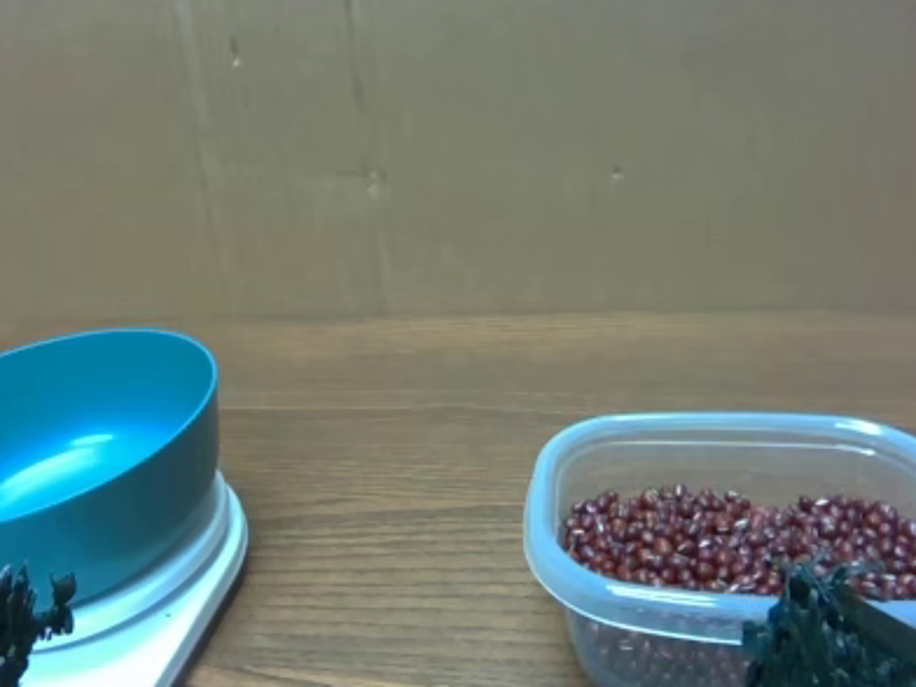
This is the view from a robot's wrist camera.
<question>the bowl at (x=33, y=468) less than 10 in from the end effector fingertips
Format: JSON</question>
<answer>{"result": false}</answer>
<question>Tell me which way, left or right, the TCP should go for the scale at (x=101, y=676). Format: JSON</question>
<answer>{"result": "left"}</answer>
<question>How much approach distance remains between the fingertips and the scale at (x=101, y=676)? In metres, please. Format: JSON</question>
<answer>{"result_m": 0.15}</answer>
